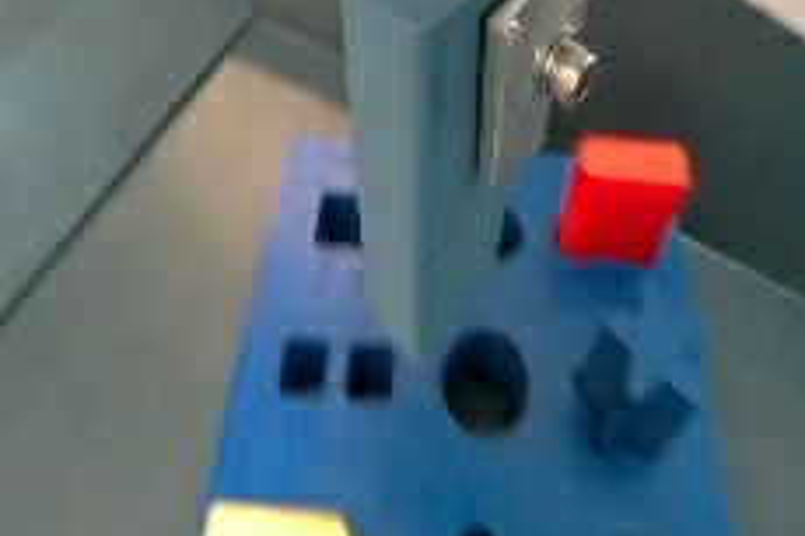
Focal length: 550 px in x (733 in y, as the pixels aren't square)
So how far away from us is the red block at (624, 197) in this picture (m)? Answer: roughly 0.263 meters
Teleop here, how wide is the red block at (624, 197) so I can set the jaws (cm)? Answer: roughly 5.3 centimeters
